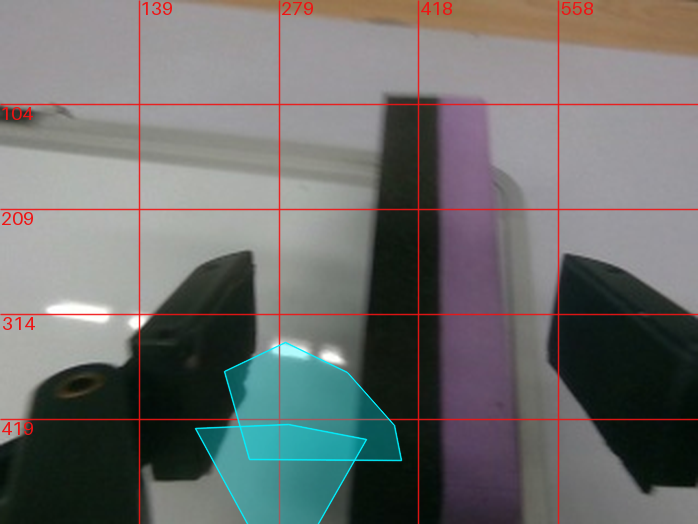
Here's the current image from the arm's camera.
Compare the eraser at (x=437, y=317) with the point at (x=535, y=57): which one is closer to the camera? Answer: The eraser at (x=437, y=317)
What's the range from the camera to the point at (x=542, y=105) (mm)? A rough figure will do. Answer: 221 millimeters
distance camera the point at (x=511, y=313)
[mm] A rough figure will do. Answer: 159 millimeters
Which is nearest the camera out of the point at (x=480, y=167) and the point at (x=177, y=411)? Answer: The point at (x=177, y=411)
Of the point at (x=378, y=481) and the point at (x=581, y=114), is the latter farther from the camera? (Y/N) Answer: Y
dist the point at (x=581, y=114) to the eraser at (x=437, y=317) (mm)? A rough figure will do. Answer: 172 millimeters
